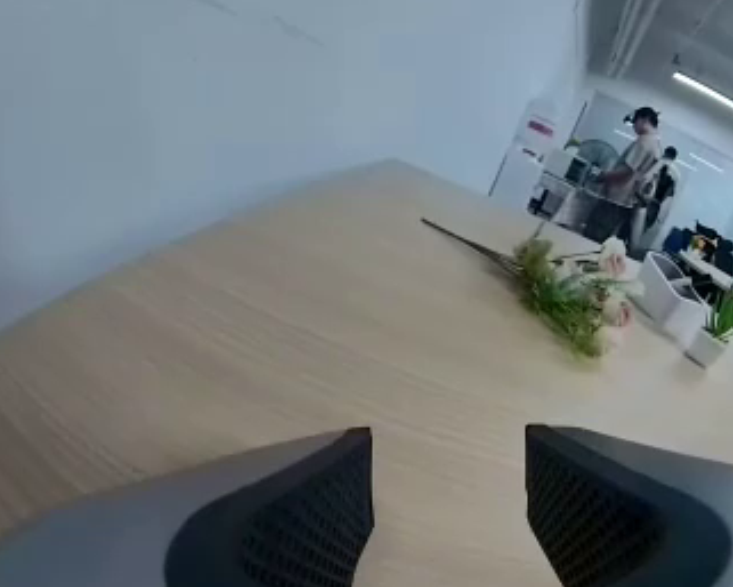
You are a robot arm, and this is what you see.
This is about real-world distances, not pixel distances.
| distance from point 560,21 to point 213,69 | 260 centimeters |
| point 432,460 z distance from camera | 19 centimeters |
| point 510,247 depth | 54 centimeters |
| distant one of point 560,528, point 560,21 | point 560,21 |
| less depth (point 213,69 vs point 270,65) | point 213,69 |
